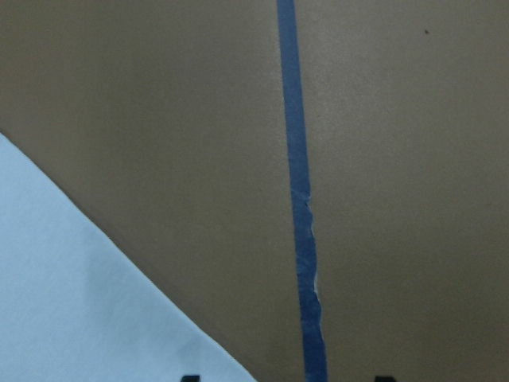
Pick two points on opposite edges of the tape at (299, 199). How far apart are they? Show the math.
Actual size ≈ 1.0 cm
Opposite edges: (290, 192), (310, 190)
Size in the image = √((310 − 290)² + (192 − 190)²) = 20 px
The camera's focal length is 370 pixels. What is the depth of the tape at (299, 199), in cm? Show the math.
Depth = focal length × actual size ÷ size in the image = 370 × 1.0 ÷ 20 = 18.5 cm
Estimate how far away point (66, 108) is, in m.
0.214
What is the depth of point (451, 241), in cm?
17.7
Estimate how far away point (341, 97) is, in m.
0.200
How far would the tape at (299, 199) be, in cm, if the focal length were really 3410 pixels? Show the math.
Depth = focal length × actual size ÷ size in the image = 3410 × 1.0 ÷ 20 = 170.5 cm
